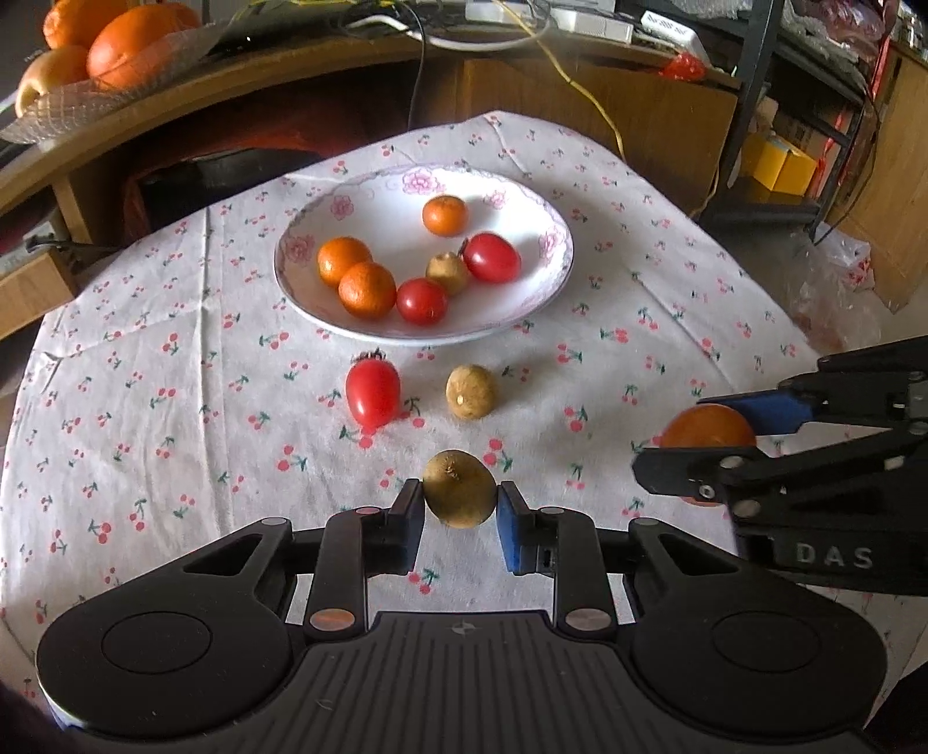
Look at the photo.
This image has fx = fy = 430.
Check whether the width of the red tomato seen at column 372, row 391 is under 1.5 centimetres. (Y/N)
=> N
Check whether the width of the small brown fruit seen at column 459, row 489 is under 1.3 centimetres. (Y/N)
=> N
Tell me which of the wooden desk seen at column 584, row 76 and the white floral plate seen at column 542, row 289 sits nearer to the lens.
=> That's the white floral plate.
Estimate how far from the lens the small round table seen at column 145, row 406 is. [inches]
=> 8.3 inches or so.
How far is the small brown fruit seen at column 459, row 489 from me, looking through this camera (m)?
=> It's roughly 0.145 metres from the lens.
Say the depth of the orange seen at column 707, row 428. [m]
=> The depth is 0.145 metres.
